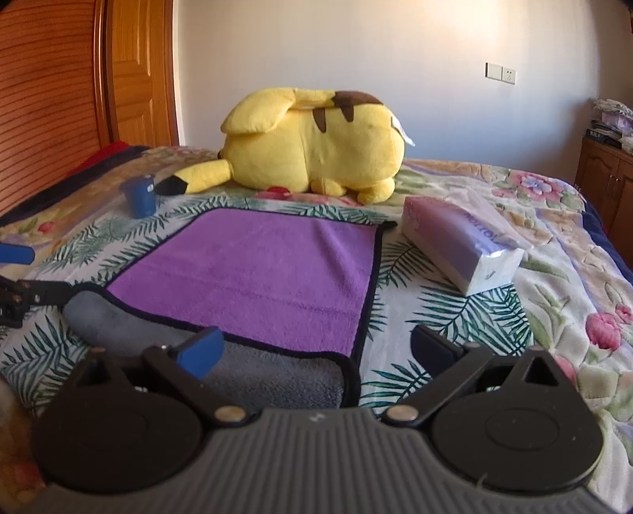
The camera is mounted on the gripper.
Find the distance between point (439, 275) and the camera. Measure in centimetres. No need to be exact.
That's 32 centimetres.
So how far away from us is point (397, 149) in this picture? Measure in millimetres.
Looks like 519 millimetres.
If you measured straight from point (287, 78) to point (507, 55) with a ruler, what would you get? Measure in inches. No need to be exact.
Best guess: 48 inches.
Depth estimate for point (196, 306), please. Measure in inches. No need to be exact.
I'd estimate 10 inches.
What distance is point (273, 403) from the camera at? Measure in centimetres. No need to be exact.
Close to 17 centimetres.
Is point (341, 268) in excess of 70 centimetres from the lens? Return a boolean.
False
